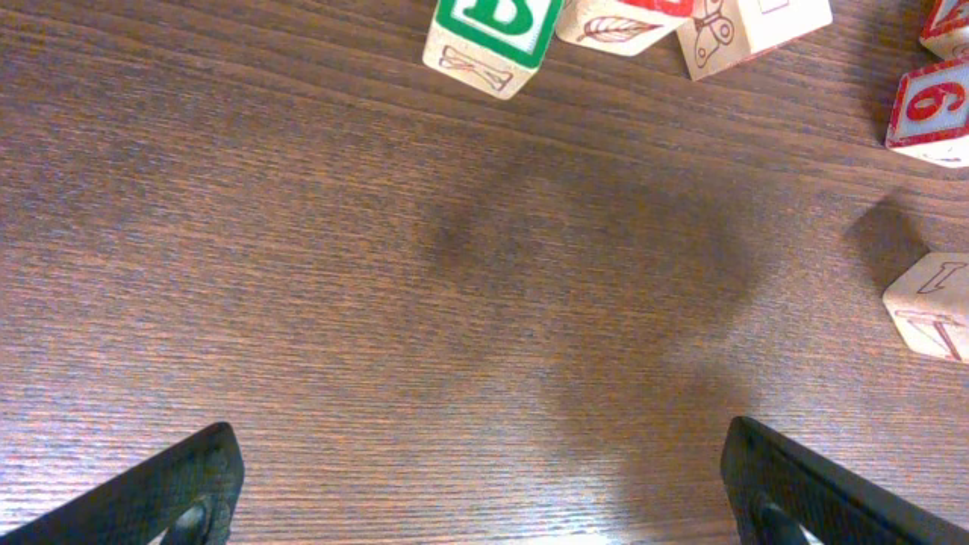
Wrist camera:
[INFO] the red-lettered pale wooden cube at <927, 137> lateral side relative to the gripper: right
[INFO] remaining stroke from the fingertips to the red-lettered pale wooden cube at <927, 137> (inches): 4.2
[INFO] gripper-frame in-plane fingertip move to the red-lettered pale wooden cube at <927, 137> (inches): 6.2 to the right, 1.6 up
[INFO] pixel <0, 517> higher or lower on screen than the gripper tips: lower
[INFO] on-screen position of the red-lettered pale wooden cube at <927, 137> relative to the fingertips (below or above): above
